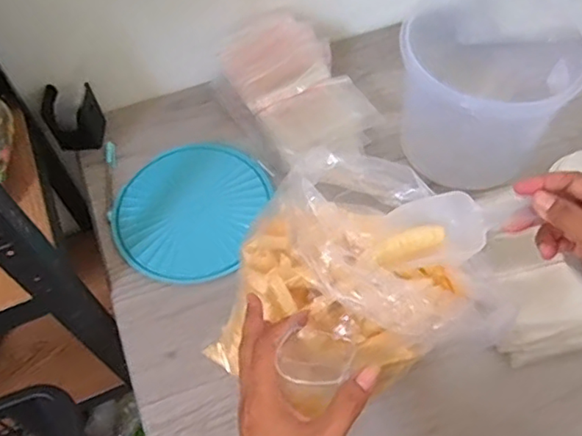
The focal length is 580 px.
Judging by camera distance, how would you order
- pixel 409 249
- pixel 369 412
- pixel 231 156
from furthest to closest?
pixel 231 156
pixel 369 412
pixel 409 249

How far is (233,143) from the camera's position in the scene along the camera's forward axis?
0.83 metres

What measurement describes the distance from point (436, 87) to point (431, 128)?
0.14 m

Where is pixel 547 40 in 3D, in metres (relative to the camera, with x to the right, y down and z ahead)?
(0.388, -0.269, 0.888)

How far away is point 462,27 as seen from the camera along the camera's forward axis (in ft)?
2.97

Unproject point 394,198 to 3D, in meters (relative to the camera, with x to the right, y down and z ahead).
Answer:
(0.092, -0.017, 0.522)

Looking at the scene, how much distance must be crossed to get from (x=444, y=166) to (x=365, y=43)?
0.25 meters

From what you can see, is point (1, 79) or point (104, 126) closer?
point (1, 79)

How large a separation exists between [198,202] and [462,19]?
496 millimetres

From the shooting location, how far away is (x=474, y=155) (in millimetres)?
790

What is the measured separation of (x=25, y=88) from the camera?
79.2 cm

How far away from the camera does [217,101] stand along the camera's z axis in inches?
33.65

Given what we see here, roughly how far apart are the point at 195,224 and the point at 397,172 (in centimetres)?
35.1

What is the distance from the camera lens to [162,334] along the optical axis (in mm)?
702

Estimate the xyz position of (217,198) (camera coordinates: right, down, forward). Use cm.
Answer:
(-10.0, -2.6, 78.7)

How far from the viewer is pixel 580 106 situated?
869 millimetres

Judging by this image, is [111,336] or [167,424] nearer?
[167,424]

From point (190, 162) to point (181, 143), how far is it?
3.9 centimetres

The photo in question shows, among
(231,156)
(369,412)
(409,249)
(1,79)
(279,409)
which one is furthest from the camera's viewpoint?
(231,156)

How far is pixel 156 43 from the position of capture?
846 millimetres

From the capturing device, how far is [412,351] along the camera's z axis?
0.48m

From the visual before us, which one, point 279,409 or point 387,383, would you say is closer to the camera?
point 279,409

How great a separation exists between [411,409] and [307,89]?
1.415 ft
